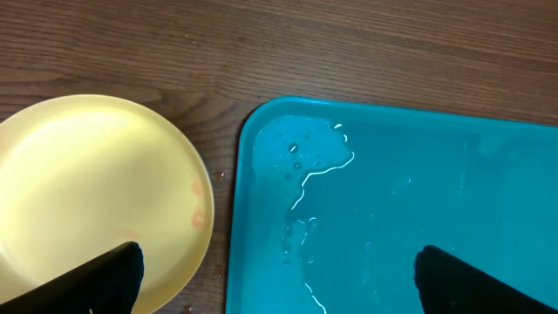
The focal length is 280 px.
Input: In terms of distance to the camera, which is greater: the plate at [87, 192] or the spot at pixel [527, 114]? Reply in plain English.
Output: As for the plate at [87, 192] and the spot at pixel [527, 114], the farther away is the spot at pixel [527, 114].
